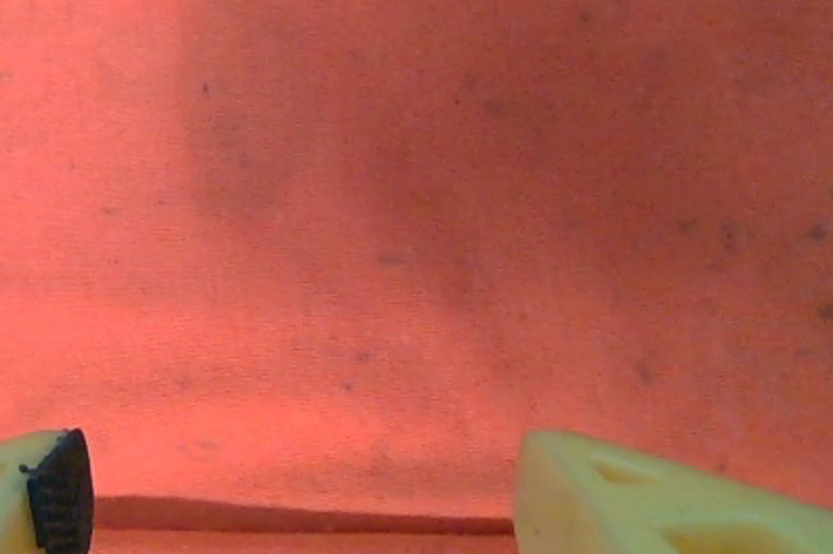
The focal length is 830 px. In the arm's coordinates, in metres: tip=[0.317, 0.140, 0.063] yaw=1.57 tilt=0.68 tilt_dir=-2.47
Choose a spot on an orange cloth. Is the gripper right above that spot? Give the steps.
Orange cloth: pixel (292, 72)
Where the gripper would land: (438, 385)
Gap right in the picture ≈ -0.027 m
Gap up in the picture ≈ 0.056 m
Picture right, in the arm's axes = (cos(yaw), sin(yaw)) = (cos(1.57), sin(1.57)) = (0.001, 1.000)
Picture up, in the arm's axes = (-sin(yaw), cos(yaw)) = (-1.000, 0.001)
Move = gap right × picture right + gap up × picture up = -0.027 × (0.001, 1.000) + 0.056 × (-1.000, 0.001) = (-0.056, -0.027) m
Target = tip + move = (0.317, 0.140) + (-0.056, -0.027) = (0.261, 0.113) m
Distance to move = √((-0.056)² + (-0.027)²) = 0.062 m
Lined up (within 0.02 m)? 0.062 ≥ 0.02, so no
